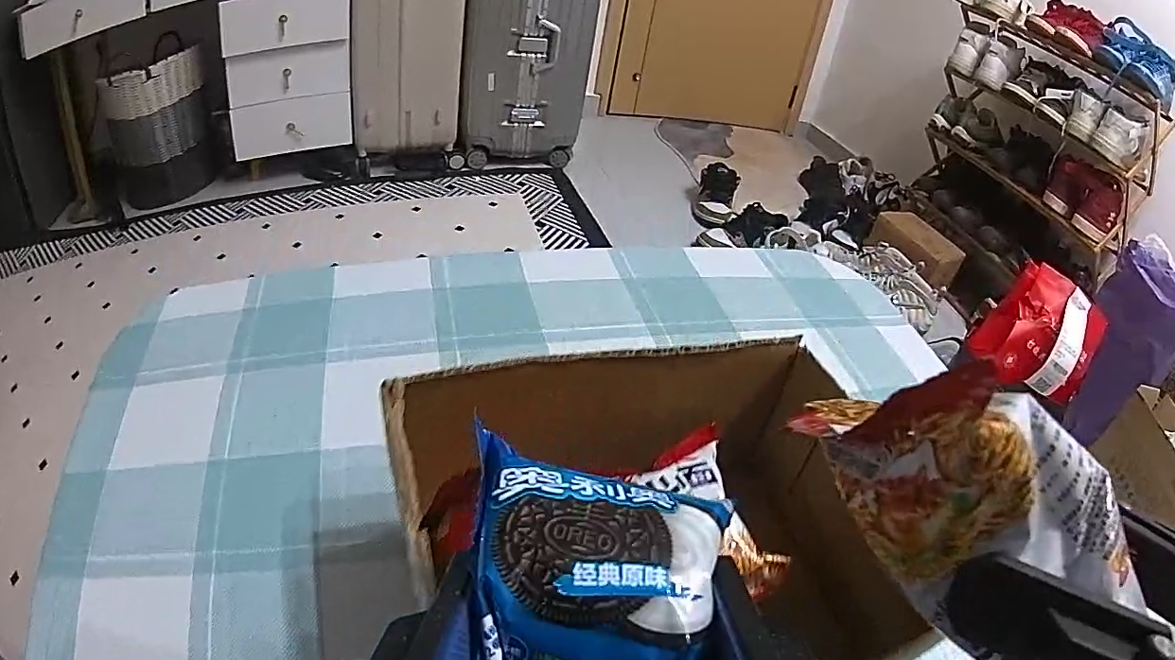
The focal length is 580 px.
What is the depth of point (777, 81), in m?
2.10
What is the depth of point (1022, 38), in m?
1.01
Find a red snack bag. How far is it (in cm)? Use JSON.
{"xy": [1043, 335], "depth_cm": 78.4}
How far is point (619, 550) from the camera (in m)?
0.11
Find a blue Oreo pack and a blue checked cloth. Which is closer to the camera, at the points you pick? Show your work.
Blue Oreo pack: pixel (596, 595), depth ~ 10.0 cm
Blue checked cloth: pixel (222, 552), depth ~ 25.4 cm
Comparison: 10.0 < 25.4
Closer to the camera: blue Oreo pack
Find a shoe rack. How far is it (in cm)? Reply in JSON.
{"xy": [1074, 236], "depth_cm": 103.5}
